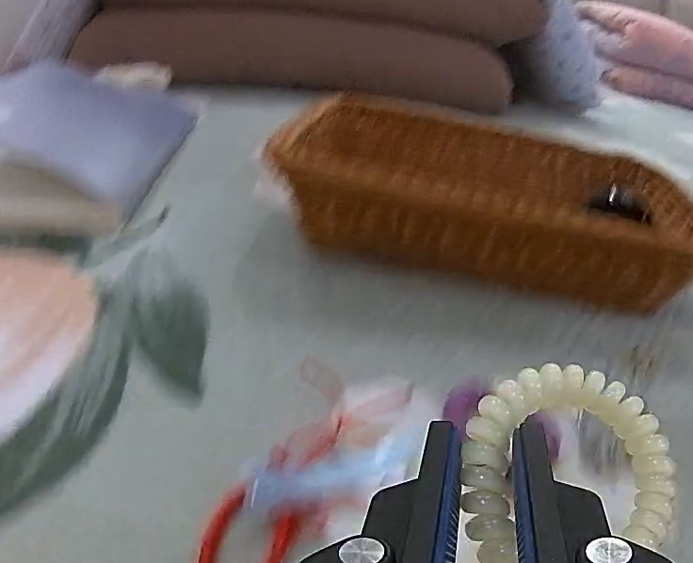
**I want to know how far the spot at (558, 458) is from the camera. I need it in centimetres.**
22.8 centimetres

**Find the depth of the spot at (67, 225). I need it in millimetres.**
358 millimetres

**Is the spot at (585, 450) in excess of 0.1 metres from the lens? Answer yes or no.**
Yes

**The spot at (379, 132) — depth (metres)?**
0.463 metres

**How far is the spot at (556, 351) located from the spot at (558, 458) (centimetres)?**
7.9 centimetres

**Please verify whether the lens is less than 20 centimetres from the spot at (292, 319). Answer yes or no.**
No

